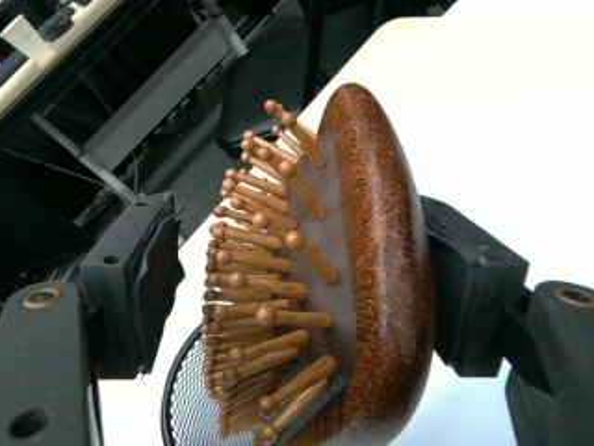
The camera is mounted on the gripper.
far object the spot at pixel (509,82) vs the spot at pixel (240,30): the spot at pixel (240,30)
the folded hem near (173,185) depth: not visible
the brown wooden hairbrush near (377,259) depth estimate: 65mm
